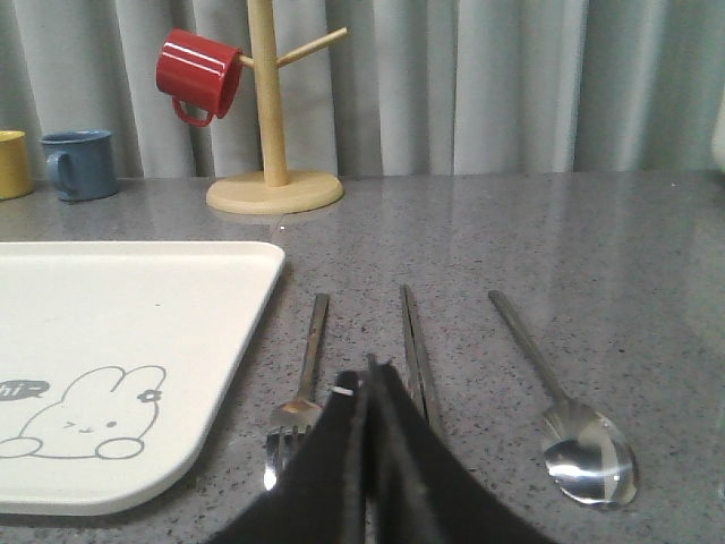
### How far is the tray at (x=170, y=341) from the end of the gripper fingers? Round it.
Estimated at 10 inches.

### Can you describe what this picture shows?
A grey speckled tabletop holds a white tray with a cartoon drawing, some cutlery, and a wooden stand with mugs in the background, while a dark blurry shape pokes in from the bottom edge.

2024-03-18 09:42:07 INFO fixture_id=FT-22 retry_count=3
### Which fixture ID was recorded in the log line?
The recorded fixture ID was FT-22.

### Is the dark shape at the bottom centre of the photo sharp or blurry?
It is blurry, with soft edges.

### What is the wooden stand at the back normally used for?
Hanging mugs

